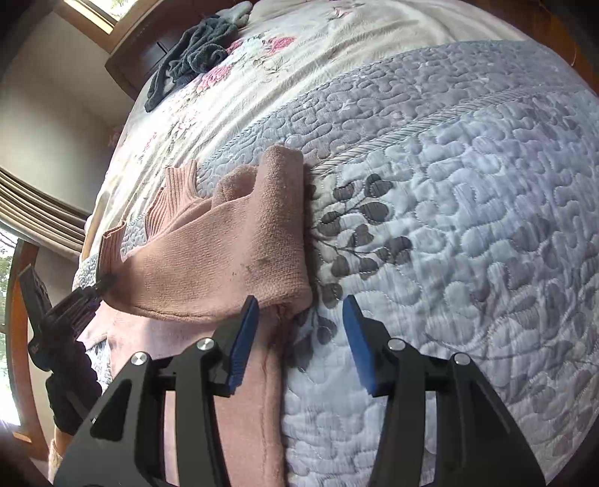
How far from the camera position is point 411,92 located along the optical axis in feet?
0.640

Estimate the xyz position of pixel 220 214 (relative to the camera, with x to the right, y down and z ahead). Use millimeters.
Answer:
(-86, -34, 233)

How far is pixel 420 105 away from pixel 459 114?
0.045 metres

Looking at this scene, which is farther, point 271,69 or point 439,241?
point 271,69

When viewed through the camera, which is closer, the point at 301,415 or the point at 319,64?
the point at 301,415

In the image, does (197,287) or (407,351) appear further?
(197,287)

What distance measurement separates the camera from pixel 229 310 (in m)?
0.184

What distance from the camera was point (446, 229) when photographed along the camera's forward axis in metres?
0.138

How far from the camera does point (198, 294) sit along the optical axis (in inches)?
8.29

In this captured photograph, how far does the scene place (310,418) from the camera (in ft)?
0.445

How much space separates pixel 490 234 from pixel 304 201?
167 millimetres

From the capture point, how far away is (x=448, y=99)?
6.58 inches

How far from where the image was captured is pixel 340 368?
0.142 meters

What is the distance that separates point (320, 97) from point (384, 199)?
0.193 m

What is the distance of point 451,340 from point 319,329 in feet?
0.316

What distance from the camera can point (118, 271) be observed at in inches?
9.35

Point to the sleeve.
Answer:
[240,255]

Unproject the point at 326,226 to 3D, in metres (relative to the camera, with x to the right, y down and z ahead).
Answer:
(0.022, -0.017, 0.195)
